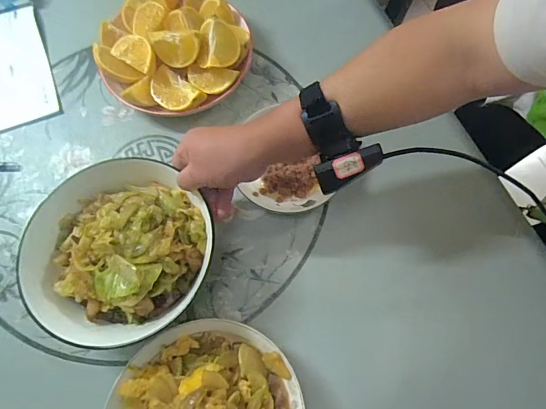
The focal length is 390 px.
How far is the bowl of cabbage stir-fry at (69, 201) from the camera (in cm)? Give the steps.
Edges: (18, 253), (212, 253)
True span ≈ 20.7 cm
Apparent span = 212 - 18 = 194 px
Depth = focal length * true span / apparent span = 390 * 20.7 / 194 = 41.6 cm
